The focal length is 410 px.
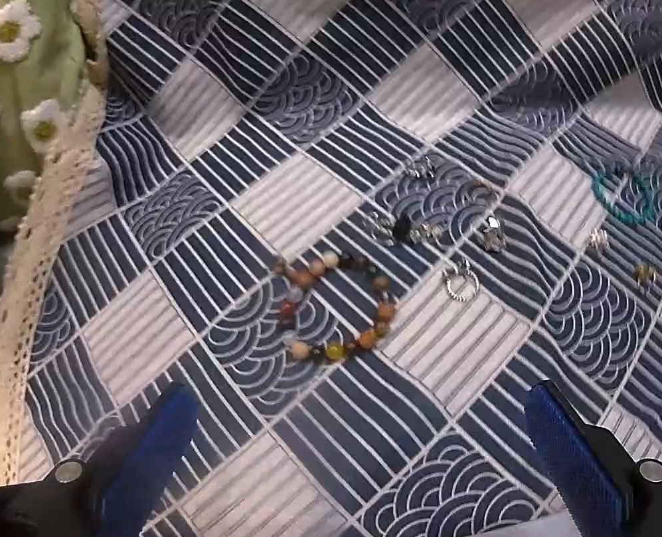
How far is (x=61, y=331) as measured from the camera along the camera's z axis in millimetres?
263

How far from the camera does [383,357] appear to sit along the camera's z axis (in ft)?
0.76

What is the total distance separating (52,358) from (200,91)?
0.26m

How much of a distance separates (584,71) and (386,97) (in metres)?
0.19

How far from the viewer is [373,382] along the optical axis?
0.22 m

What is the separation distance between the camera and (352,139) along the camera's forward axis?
0.33m

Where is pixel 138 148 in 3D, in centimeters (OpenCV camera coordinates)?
(-17.0, -10.5, 32.0)

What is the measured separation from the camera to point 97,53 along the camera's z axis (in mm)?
275

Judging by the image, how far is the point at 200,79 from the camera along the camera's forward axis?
32.2 cm

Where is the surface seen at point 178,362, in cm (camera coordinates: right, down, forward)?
(-9.7, 6.0, 24.2)

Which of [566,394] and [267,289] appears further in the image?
[267,289]

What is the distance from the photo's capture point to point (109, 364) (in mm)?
245

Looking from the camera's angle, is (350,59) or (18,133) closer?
(18,133)

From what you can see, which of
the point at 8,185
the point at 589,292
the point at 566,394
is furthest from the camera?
the point at 8,185

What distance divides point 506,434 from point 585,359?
0.230 feet

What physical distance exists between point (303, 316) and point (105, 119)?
9.65 inches

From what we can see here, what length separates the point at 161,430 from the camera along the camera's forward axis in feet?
0.29

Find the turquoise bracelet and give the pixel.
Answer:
[638,215]
